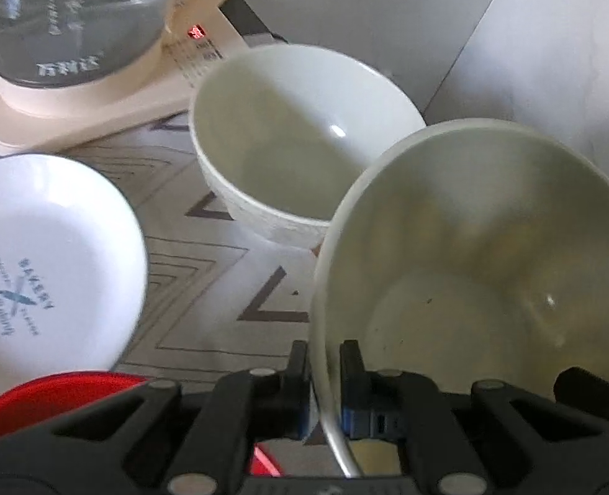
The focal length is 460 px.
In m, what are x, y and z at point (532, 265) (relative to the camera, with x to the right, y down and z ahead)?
(0.101, 0.008, 0.188)

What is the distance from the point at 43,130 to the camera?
0.914ft

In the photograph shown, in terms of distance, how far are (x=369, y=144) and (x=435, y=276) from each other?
0.15m

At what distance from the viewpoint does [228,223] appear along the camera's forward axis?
0.996 feet

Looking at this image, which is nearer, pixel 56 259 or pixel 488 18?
pixel 56 259

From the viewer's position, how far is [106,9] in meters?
0.23

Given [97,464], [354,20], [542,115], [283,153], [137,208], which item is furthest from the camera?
[542,115]

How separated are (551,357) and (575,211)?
67 mm

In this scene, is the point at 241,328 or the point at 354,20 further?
the point at 354,20

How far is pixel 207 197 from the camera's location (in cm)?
31.0

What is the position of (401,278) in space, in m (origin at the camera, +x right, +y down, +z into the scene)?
(0.041, 0.013, 0.190)

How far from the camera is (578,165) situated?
154 millimetres

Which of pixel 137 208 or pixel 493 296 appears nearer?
pixel 493 296

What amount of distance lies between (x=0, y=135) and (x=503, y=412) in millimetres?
337

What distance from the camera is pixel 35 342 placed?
0.23m

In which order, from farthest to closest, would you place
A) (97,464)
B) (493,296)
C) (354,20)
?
(354,20)
(493,296)
(97,464)

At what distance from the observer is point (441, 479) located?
6.0 centimetres

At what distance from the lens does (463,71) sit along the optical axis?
2.915 feet

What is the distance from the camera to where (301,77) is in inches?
12.36

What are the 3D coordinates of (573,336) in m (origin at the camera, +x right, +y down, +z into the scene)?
(0.119, 0.040, 0.177)

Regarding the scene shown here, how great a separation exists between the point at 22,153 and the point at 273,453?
25.5 cm

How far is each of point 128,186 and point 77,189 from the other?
0.128ft

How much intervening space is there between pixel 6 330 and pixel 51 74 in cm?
16.2
